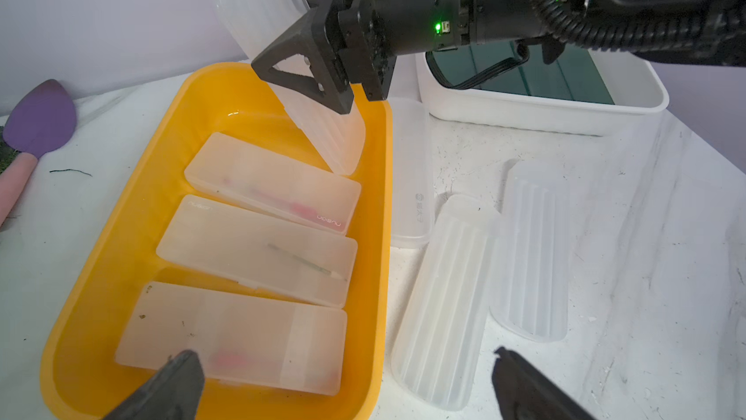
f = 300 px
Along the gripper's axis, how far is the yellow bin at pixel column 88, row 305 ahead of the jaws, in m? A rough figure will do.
about 0.11 meters
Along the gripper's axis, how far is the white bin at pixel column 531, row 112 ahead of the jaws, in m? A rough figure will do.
about 0.35 meters
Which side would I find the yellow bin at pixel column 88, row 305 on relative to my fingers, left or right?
left
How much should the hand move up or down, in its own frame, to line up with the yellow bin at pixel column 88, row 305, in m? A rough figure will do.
down by 0.09 meters
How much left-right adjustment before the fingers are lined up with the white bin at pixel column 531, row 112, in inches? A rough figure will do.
right by 10 inches
